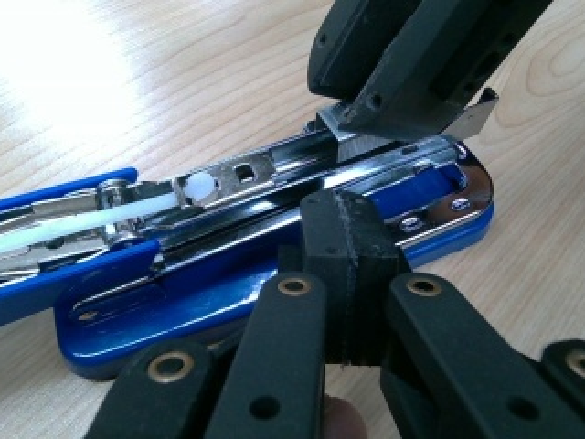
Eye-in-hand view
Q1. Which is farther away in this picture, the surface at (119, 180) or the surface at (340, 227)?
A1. surface at (119, 180)

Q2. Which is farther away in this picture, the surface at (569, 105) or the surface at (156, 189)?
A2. surface at (569, 105)

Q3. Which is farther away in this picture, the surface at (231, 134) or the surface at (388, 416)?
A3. surface at (231, 134)

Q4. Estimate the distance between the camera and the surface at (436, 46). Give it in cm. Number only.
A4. 7.2

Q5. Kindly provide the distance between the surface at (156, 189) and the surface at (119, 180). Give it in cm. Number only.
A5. 0.9

